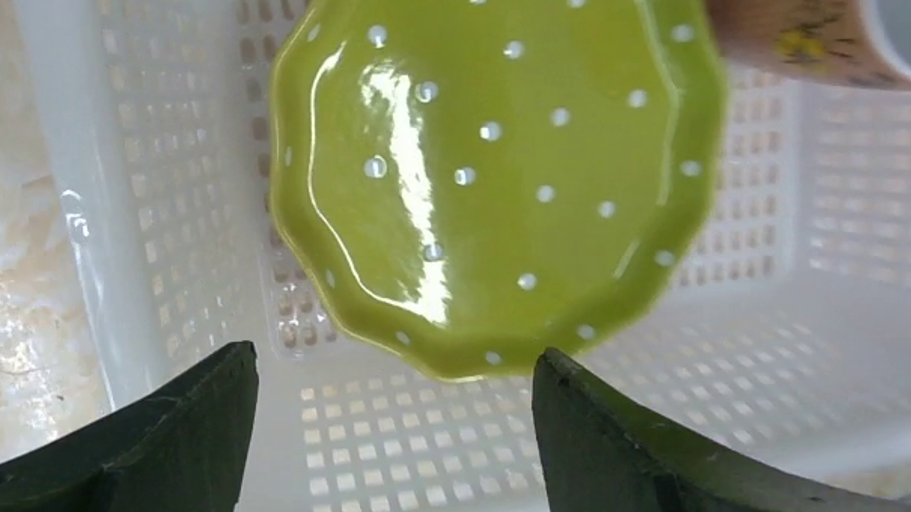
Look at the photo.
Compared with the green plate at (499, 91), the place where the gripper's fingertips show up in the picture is lower.
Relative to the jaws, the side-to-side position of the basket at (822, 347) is 0.206 m to the right.
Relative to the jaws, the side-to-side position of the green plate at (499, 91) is 0.044 m to the right.
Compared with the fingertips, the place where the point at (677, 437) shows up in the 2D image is lower.
